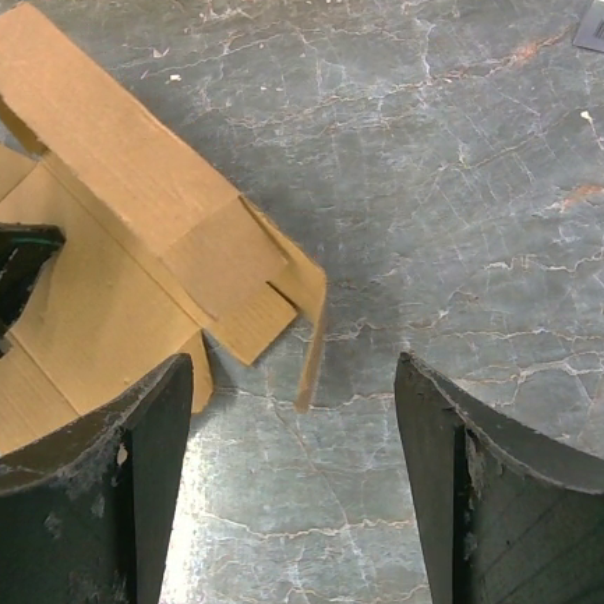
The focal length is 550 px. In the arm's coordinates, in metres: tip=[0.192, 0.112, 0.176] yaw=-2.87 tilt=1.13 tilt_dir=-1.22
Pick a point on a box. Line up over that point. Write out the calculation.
Box: at (170, 257)
Spot straight below the gripper: (343, 405)
Offset right in the picture ≈ -0.063 m
Offset up in the picture ≈ 0.057 m
Picture right, in the arm's axes = (cos(yaw), sin(yaw)) = (cos(-2.87), sin(-2.87)) = (-0.963, -0.268)
Picture up, in the arm's axes = (-sin(yaw), cos(yaw)) = (0.268, -0.963)
Move = offset right × picture right + offset up × picture up = -0.063 × (-0.963, -0.268) + 0.057 × (0.268, -0.963) = (0.076, -0.038) m
New position = tip + move = (0.192, 0.112) + (0.076, -0.038) = (0.268, 0.074) m
Length of the move = √(0.076² + (-0.038)²) = 0.085 m
Lined up already (within 0.02 m)? 0.085 ≥ 0.02, so no
